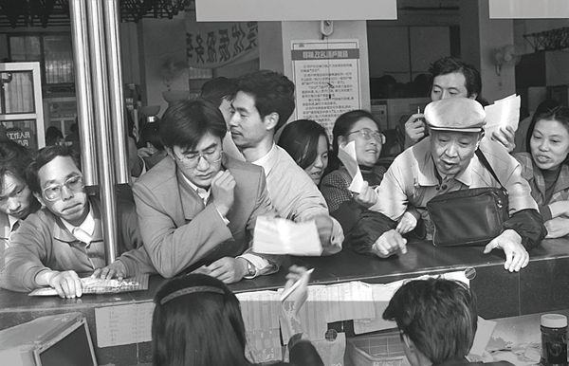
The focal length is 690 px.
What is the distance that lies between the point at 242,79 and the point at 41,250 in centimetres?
93

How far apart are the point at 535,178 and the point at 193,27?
648cm

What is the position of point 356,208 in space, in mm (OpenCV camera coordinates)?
(242, 85, 2334)

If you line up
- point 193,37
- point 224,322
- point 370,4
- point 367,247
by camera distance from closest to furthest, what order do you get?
point 224,322
point 367,247
point 370,4
point 193,37

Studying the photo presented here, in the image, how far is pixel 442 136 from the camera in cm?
219

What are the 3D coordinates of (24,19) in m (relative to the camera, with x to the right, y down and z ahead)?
(-3.30, -2.08, 8.77)

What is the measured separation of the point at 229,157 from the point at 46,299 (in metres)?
0.66

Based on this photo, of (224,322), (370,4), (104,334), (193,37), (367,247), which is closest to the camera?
(224,322)

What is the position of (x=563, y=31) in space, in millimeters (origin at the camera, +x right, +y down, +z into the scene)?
(3368, -1824, 8336)

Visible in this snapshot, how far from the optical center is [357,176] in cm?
198

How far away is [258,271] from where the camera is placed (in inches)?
77.1

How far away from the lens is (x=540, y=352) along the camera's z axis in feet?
6.77

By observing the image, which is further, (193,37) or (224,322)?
(193,37)

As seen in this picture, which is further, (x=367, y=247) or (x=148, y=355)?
(x=367, y=247)

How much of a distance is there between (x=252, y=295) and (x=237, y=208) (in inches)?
12.2

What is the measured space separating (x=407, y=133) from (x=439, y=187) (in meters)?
0.53

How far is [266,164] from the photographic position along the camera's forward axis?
240cm

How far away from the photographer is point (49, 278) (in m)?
1.88

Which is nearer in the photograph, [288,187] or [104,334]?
[104,334]

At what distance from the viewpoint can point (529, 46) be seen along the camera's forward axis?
30.0 feet

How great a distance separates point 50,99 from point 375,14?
6.63 m

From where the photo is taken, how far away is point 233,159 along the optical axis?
212cm

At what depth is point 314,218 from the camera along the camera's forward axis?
6.68ft
